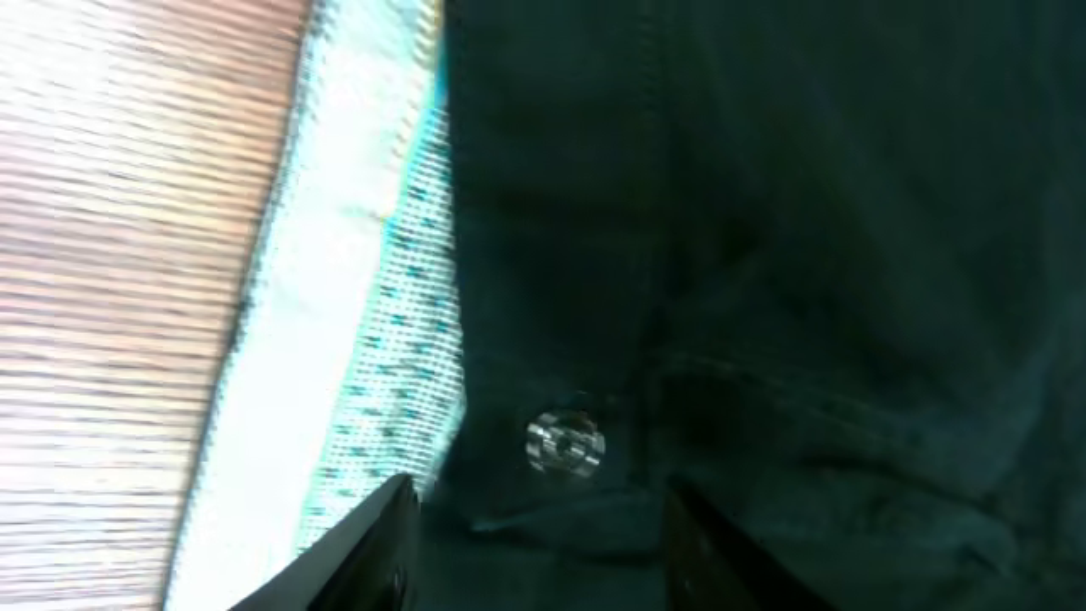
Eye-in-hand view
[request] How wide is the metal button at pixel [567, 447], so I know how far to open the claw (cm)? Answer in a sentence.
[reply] The physical width of the metal button at pixel [567, 447] comes out to 1.8 centimeters.
